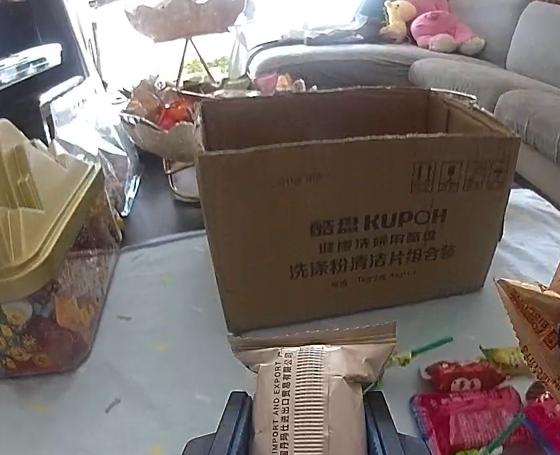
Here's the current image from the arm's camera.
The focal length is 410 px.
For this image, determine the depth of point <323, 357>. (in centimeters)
10 centimeters.
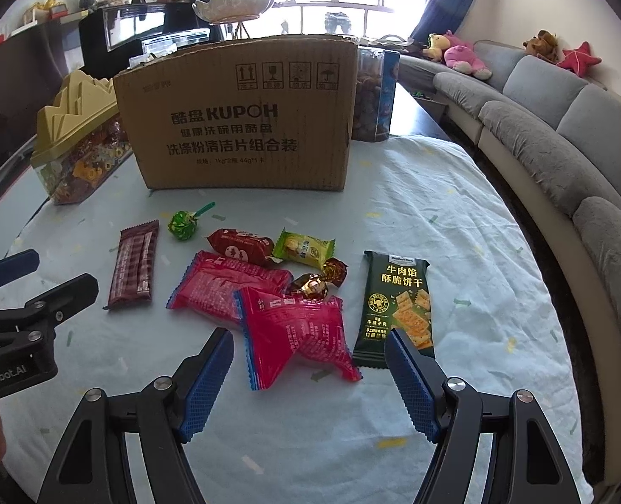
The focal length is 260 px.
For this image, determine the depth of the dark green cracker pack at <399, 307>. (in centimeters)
16 centimeters.
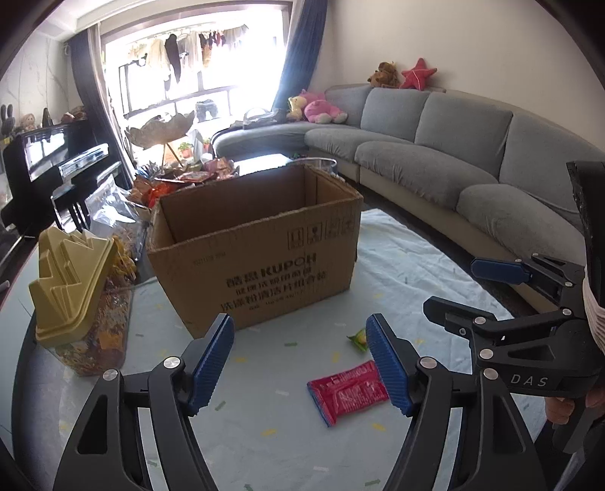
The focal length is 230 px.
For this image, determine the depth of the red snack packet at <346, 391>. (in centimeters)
20 centimeters.
